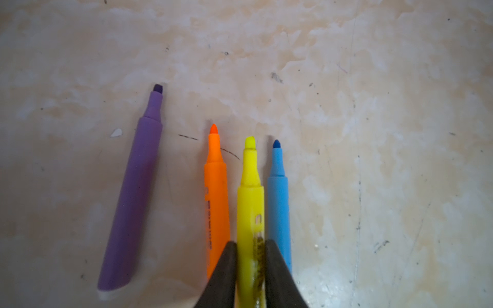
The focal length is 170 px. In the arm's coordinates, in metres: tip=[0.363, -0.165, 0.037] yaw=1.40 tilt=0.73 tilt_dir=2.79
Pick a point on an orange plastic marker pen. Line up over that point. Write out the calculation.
Orange plastic marker pen: at (216, 192)
Spot straight below the gripper: (249, 250)
Offset right in the picture ≈ -0.019 m
Offset up in the picture ≈ 0.029 m
Picture right, in the arm's axes = (cos(yaw), sin(yaw)) = (cos(1.40), sin(1.40)) = (0.170, 0.985)
Picture up, in the arm's axes = (-sin(yaw), cos(yaw)) = (-0.985, 0.170)
Move = offset right · picture right + offset up · picture up = -0.019 · (0.170, 0.985) + 0.029 · (-0.985, 0.170) = (-0.032, -0.014) m
Goal = tip + move = (0.363, -0.165) + (-0.032, -0.014) = (0.331, -0.179) m
Length of the move = √((-0.032)² + (-0.014)²) = 0.035 m
Already lined up (within 0.02 m)? 0.035 ≥ 0.02, so no
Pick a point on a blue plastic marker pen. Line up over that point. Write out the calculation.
Blue plastic marker pen: at (278, 203)
Spot straight below the gripper: (249, 250)
Offset right in the picture ≈ 0.021 m
Offset up in the picture ≈ 0.023 m
Picture right, in the arm's axes = (cos(yaw), sin(yaw)) = (cos(1.40), sin(1.40)) = (0.170, 0.985)
Picture up, in the arm's axes = (-sin(yaw), cos(yaw)) = (-0.985, 0.170)
Move = offset right · picture right + offset up · picture up = 0.021 · (0.170, 0.985) + 0.023 · (-0.985, 0.170) = (-0.019, 0.025) m
Goal = tip + move = (0.363, -0.165) + (-0.019, 0.025) = (0.344, -0.140) m
Length of the move = √((-0.019)² + 0.025²) = 0.031 m
Already lined up (within 0.02 m)? 0.031 ≥ 0.02, so no
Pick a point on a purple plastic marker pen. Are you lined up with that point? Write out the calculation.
Purple plastic marker pen: at (133, 192)
Spot straight below the gripper: (249, 250)
Offset right in the picture ≈ -0.068 m
Offset up in the picture ≈ 0.029 m
Picture right, in the arm's axes = (cos(yaw), sin(yaw)) = (cos(1.40), sin(1.40)) = (0.170, 0.985)
Picture up, in the arm's axes = (-sin(yaw), cos(yaw)) = (-0.985, 0.170)
Move = offset right · picture right + offset up · picture up = -0.068 · (0.170, 0.985) + 0.029 · (-0.985, 0.170) = (-0.040, -0.062) m
Goal = tip + move = (0.363, -0.165) + (-0.040, -0.062) = (0.323, -0.227) m
Length of the move = √((-0.040)² + (-0.062)²) = 0.074 m
Lined up (within 0.02 m)? 0.074 ≥ 0.02, so no
